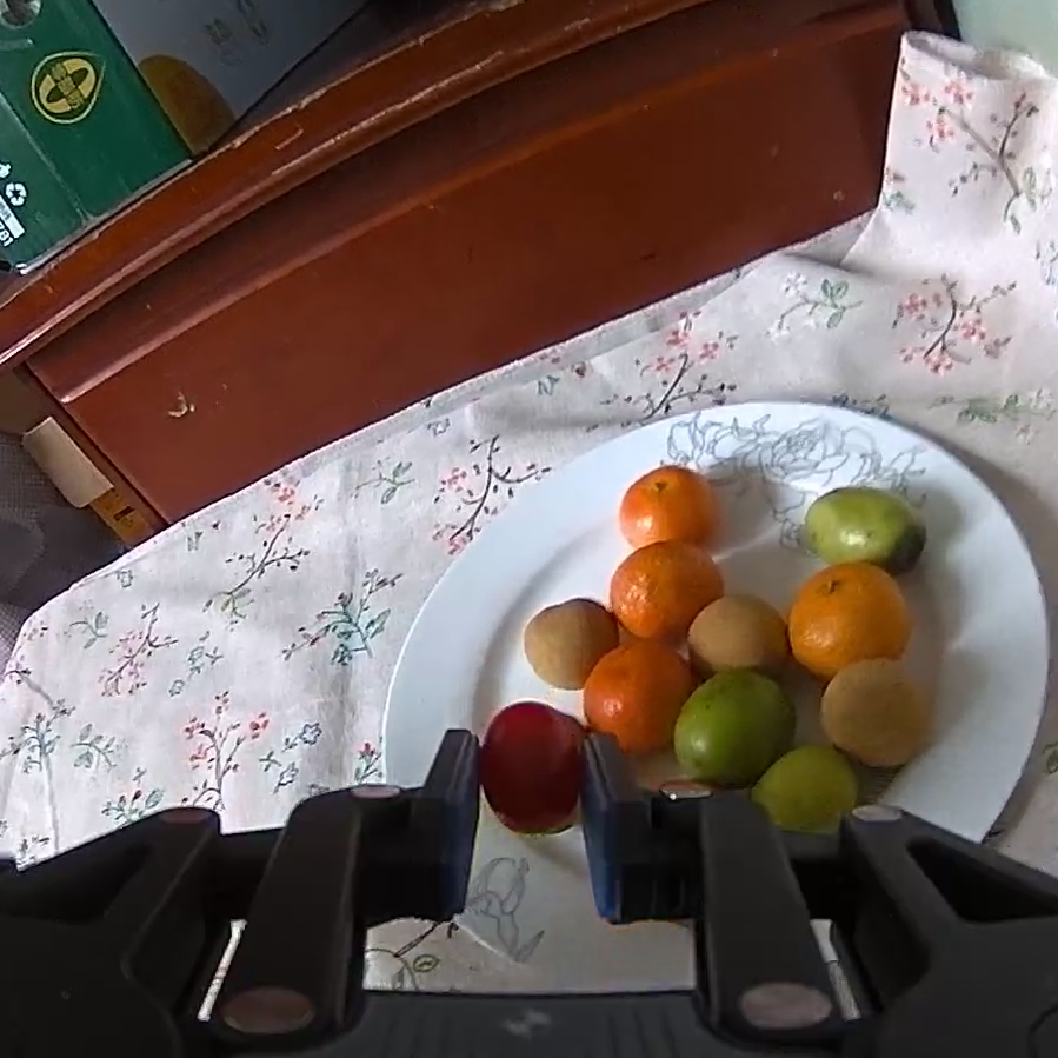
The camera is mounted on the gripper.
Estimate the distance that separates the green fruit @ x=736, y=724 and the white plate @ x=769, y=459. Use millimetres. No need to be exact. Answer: 113 millimeters
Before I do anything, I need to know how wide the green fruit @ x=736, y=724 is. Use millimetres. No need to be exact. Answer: 32 millimeters
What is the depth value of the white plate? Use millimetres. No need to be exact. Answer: 290 millimeters
